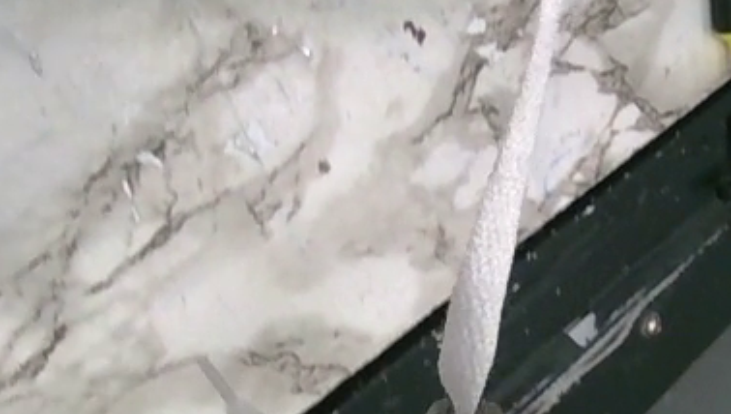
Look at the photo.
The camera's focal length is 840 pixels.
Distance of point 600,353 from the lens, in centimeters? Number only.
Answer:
36.3
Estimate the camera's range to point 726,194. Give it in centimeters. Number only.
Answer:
38.8
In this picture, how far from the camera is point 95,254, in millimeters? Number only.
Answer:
238
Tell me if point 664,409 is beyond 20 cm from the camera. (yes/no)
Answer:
yes
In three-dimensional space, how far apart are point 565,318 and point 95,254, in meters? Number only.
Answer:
0.196
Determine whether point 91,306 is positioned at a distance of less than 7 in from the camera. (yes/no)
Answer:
no
